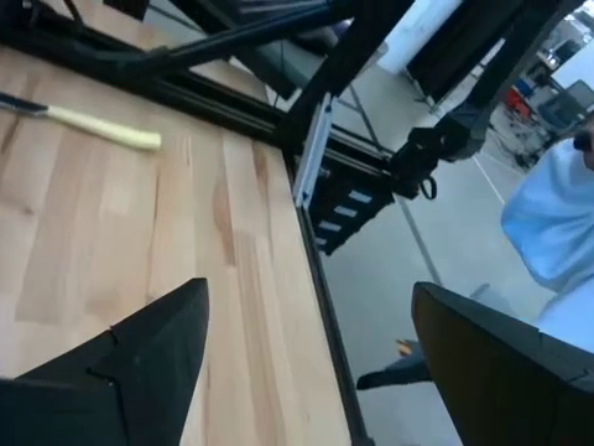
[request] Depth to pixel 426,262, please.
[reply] about 242.1 centimetres
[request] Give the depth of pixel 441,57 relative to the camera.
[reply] about 391.4 centimetres
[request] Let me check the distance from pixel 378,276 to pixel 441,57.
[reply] about 279.8 centimetres
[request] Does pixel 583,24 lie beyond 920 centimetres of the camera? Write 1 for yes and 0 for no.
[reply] 0
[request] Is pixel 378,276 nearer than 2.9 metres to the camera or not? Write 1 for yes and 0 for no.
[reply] 1
